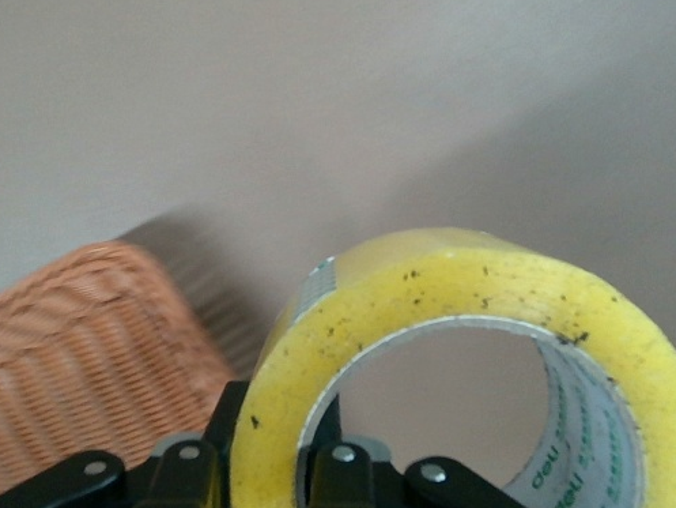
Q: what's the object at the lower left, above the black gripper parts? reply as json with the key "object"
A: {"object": "woven wicker basket"}
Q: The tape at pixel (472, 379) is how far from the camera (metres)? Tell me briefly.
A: Looks like 0.393 m.
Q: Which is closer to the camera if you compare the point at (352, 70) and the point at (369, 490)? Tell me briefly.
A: The point at (369, 490), by the look of it.
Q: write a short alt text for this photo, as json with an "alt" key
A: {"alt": "a black gripper at a roll of yellowish clear tape, with a woven basket nearby on a plain grey surface"}
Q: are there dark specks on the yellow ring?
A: yes, quite a few
